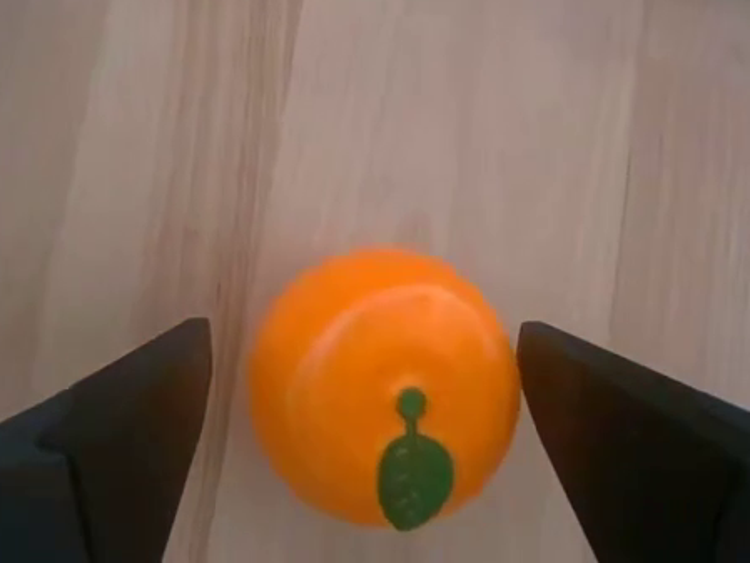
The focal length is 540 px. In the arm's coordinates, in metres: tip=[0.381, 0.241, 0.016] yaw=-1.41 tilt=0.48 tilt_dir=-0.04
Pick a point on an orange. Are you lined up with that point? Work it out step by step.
Orange: pixel (383, 376)
Where the gripper would land: (373, 348)
Gap right in the image ≈ -0.004 m
Gap up in the image ≈ -0.003 m
Image right, in the arm's axes = (cos(yaw), sin(yaw)) = (cos(-1.41), sin(-1.41)) = (0.160, -0.987)
Image up, in the arm's axes = (-sin(yaw), cos(yaw)) = (0.987, 0.160)
Move = gap right * image right + gap up * image up = -0.004 * (0.160, -0.987) + (-0.003) * (0.987, 0.160) = (-0.004, 0.003) m
Goal = tip + move = (0.381, 0.241) + (-0.004, 0.003) = (0.377, 0.244) m
Length of the move = sqrt((-0.004)^2 + 0.003^2) = 0.005 m
Lined up (within 0.02 m)? 0.005 < 0.02, so yes
